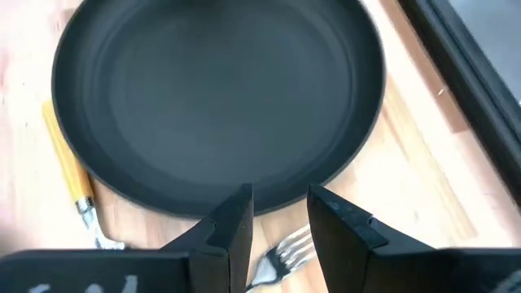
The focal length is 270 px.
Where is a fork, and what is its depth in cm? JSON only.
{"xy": [286, 257], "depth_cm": 18.7}
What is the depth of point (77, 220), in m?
0.195
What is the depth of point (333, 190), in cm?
20.4
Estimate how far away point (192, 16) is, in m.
0.249
